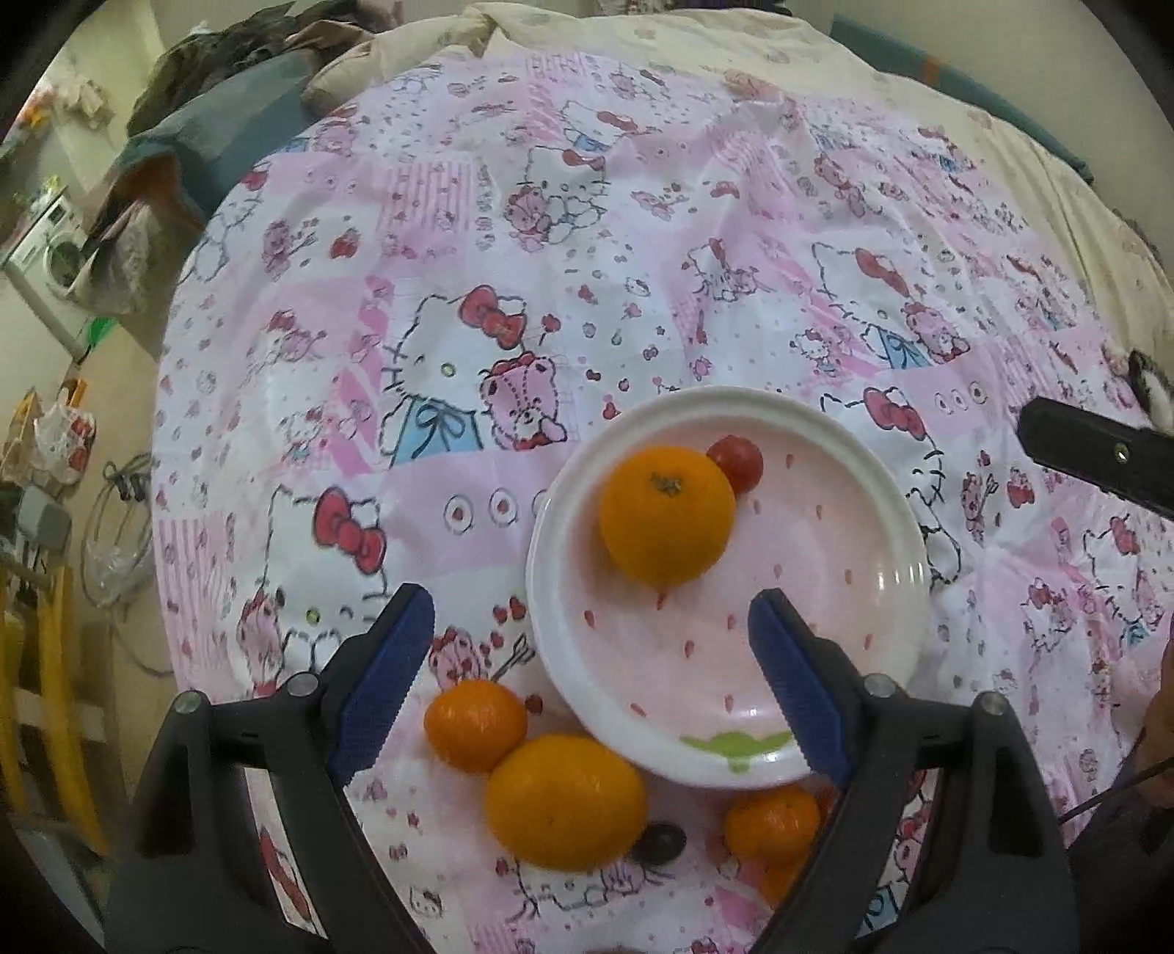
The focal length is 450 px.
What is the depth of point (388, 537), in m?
0.207
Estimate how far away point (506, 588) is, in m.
0.204
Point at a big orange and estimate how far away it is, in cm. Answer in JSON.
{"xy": [565, 801], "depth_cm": 13.1}
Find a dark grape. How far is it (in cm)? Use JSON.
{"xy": [660, 841], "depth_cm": 15.1}
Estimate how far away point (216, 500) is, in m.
0.220
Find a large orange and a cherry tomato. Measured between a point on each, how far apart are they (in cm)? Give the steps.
Large orange: pixel (666, 514), depth ≈ 18.1 cm
Cherry tomato: pixel (736, 461), depth ≈ 21.7 cm
Offset in the image plane ≈ 4.7 cm
Depth offset = 21.7 - 18.1 = 3.6 cm
Straight-line distance = √(offset in the image plane² + depth offset²) = √(4.7² + 3.6²) = 5.9 cm
